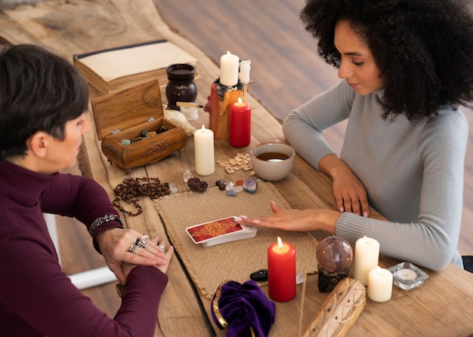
The red candle at (281, 271): how wide?

0.06 m.

Check the length of the red candle at (281, 271).

0.13 m.

Which one is less deep in the scene, the candle holder at (222, 106) or the red candle at (281, 271)?

The red candle.

Compare the open book at (130, 64) with the candle holder at (222, 106) and say which is bigger.

The open book.

The carved wooden box at (134, 125): how wide?

0.22 m.

Hey, how wide's the candle holder at (222, 106)?

0.10 m.

